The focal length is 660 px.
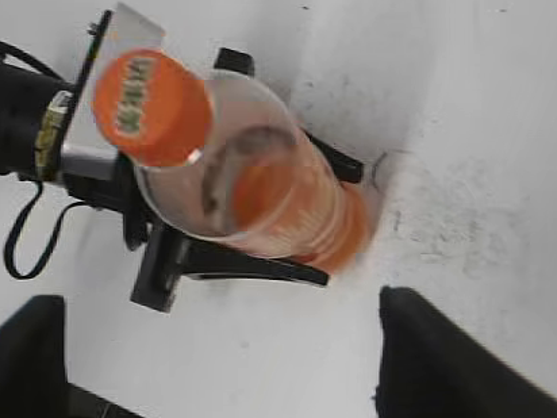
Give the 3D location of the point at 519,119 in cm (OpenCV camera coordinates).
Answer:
(13.1, -4.9, 37.4)

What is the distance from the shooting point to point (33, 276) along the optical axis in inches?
16.99

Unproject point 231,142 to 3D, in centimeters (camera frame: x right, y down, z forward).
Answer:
(-1.4, -2.1, 20.5)

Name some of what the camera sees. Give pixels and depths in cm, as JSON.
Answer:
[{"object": "bottle", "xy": [273, 194], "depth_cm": 22.0}]

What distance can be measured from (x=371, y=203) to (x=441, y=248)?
4.6 cm

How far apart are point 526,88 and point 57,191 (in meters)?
0.305

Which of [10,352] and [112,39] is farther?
[112,39]

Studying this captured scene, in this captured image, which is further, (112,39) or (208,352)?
(208,352)

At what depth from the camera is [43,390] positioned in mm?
103

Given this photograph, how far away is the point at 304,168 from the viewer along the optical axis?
0.234 m

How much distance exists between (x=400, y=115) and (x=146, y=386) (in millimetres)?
228

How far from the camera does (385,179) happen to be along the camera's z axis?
391 millimetres

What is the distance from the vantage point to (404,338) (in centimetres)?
10.3

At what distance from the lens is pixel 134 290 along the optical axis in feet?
1.062

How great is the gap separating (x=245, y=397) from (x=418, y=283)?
0.122 meters

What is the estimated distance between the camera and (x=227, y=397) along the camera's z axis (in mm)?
401

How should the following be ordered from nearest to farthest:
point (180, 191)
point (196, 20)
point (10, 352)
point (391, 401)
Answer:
point (10, 352)
point (391, 401)
point (180, 191)
point (196, 20)

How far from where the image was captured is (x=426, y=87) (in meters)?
0.391
